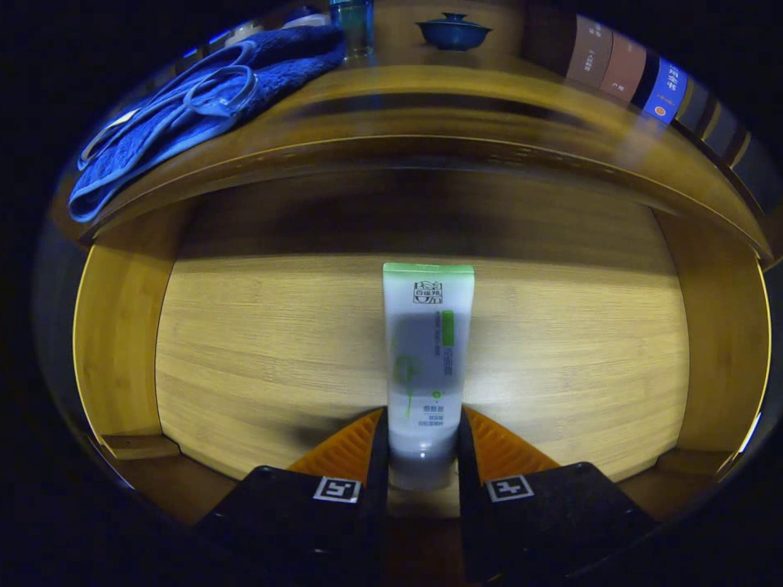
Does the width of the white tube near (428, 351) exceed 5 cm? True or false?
false

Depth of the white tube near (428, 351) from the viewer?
The z-distance from the camera to the white tube near (428, 351) is 0.111 m.

